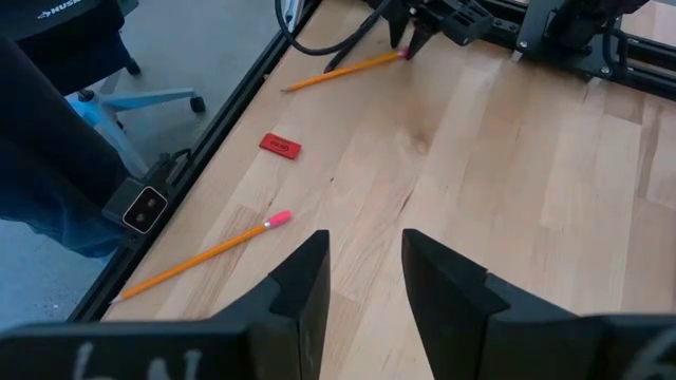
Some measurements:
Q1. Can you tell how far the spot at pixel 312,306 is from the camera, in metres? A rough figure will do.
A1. Approximately 0.07 m

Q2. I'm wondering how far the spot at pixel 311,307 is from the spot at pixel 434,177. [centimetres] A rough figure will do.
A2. Approximately 36 cm

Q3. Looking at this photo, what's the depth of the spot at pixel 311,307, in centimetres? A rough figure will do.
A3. Approximately 7 cm

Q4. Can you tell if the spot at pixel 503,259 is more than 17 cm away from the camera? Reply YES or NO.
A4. YES

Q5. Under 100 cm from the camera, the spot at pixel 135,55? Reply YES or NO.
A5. NO

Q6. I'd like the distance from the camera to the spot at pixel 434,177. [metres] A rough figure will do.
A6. Approximately 0.41 m

